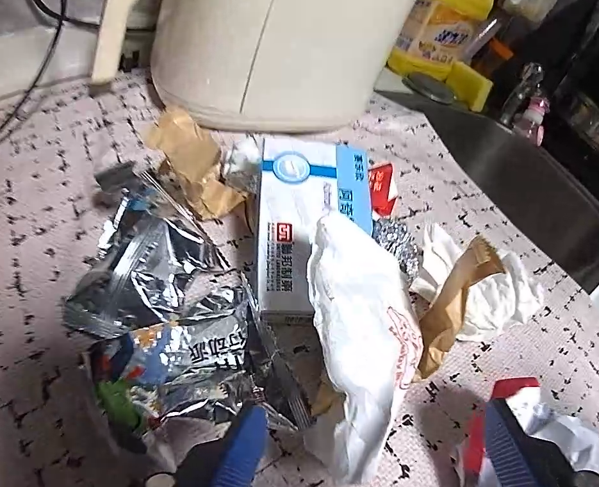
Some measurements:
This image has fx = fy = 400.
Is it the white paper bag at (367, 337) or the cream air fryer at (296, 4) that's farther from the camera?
The cream air fryer.
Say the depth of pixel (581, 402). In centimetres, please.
About 21.5 cm.
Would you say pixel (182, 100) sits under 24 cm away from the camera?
No.
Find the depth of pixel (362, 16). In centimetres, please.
About 26.8 cm.
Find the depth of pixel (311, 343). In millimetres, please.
About 203 mm.
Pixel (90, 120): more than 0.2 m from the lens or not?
Yes.
